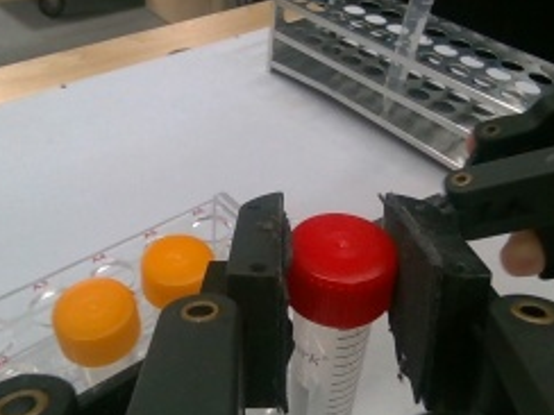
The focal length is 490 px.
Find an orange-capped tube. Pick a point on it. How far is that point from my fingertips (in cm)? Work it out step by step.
Where the fingertips would meet: at (327, 238), depth: about 11.2 cm
Orange-capped tube: at (178, 257), depth: about 13.8 cm
Forward = object depth - fingertip depth = 13.8 - 11.2 = 2.6 cm
Right of the fingertips: about -3.9 cm
Down from the fingertips: about 0.6 cm
Straight-line distance = sqrt(forward^2 + right^2 + down^2) = sqrt(2.6^2 + (-3.9)^2 + 0.6^2) = 4.7 cm
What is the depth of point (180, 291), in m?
0.133
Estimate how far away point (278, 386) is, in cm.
8.1
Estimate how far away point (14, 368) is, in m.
0.164
